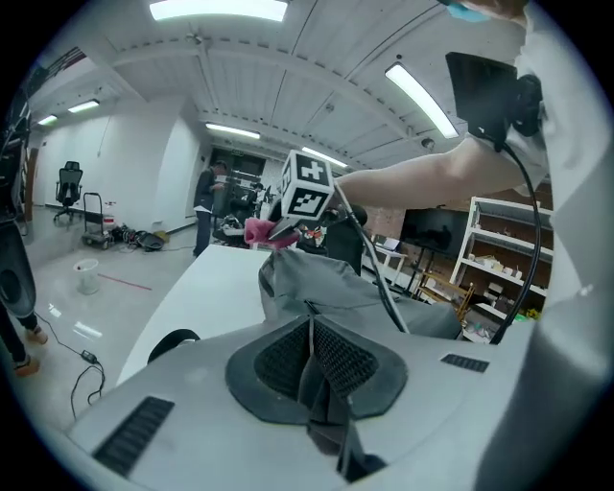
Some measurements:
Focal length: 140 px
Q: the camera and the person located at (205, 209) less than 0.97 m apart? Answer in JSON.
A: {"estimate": false}
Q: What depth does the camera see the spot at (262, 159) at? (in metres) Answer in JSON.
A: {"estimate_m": 4.346}
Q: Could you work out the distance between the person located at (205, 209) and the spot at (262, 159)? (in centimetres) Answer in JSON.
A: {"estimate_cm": 346.9}
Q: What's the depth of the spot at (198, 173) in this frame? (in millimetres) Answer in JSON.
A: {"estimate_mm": 3276}
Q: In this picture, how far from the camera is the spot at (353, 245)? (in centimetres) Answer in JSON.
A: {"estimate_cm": 99.8}
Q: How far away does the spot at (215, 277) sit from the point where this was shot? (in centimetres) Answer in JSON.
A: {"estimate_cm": 35.9}
